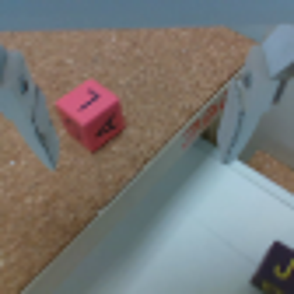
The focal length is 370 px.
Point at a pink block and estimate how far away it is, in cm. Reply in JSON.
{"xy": [92, 113], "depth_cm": 26.6}
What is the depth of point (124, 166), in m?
0.282
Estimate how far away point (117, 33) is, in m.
0.367
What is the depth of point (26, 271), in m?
0.243
